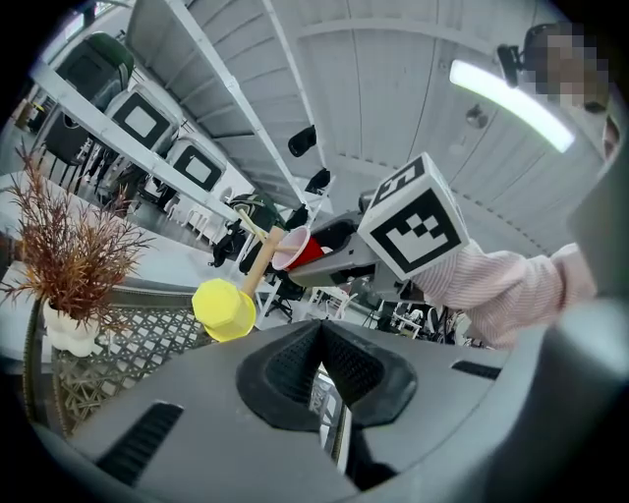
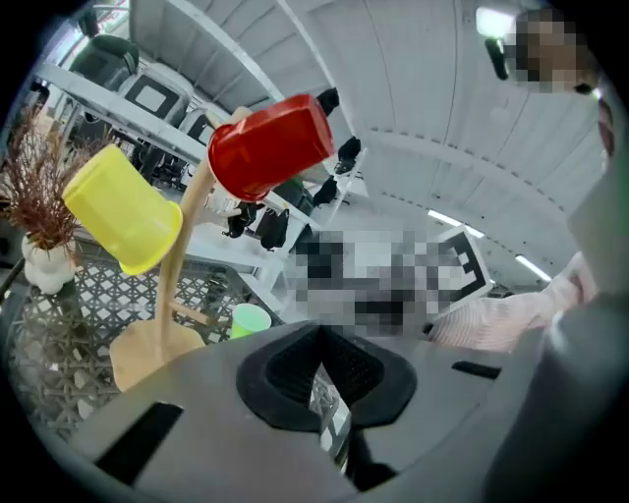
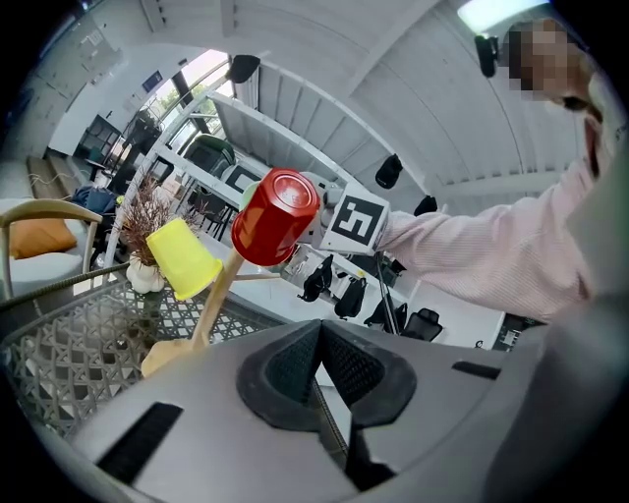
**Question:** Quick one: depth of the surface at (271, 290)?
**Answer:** 2.9 feet

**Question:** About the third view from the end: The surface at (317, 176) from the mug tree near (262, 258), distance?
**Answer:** 3.9 feet

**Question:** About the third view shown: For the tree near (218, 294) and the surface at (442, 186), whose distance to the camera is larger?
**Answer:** The surface at (442, 186)

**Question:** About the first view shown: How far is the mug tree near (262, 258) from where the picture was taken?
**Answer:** 0.7 feet

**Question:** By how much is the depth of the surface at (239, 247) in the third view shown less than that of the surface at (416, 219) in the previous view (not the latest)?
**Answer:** 11.1 feet

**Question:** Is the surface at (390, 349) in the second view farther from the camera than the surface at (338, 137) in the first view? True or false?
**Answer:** False

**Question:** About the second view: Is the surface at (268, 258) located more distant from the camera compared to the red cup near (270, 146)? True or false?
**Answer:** True

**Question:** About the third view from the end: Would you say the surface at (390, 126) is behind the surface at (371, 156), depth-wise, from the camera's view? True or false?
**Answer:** False

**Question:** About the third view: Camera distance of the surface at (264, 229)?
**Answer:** 0.4 feet

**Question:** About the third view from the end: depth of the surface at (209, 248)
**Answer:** 10.0 feet

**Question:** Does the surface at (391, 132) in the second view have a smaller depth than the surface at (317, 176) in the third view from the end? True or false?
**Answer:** False

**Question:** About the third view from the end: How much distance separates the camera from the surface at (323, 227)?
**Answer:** 0.7 feet

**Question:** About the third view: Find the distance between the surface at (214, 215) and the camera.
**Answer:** 5.7 feet

